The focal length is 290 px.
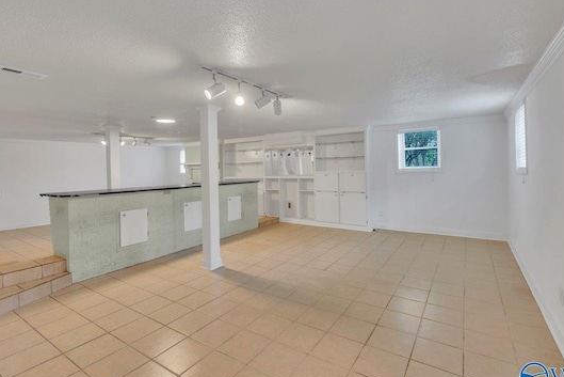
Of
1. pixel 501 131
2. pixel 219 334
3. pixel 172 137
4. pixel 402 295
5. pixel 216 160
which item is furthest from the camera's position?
pixel 172 137

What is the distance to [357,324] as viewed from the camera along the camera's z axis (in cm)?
263

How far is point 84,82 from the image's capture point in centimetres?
290

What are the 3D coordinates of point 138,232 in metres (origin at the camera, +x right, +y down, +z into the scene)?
(-2.11, 0.63, 4.35)

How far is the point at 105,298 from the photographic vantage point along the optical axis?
3.27 m

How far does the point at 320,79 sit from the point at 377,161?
12.5 feet

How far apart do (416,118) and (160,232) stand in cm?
482

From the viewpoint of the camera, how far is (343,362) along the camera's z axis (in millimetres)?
2140

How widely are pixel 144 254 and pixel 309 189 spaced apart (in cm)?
405

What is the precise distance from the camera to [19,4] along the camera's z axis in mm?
1537

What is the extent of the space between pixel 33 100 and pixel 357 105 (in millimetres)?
4137

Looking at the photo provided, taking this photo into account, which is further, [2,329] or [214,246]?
[214,246]

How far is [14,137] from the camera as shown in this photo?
6.48 metres

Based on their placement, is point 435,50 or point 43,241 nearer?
point 435,50

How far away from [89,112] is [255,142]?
4365 mm

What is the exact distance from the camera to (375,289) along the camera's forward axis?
130 inches

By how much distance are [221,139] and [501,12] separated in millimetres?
7244

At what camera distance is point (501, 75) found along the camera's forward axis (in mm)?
2813

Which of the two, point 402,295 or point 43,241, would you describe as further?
point 43,241

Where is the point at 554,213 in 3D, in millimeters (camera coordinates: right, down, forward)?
(2231, 195, 2315)

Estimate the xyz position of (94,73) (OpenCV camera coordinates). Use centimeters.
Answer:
(-170, -105, 262)

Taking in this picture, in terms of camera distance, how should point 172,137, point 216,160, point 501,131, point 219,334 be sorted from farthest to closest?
point 172,137, point 501,131, point 216,160, point 219,334

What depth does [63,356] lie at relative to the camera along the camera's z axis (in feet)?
7.55
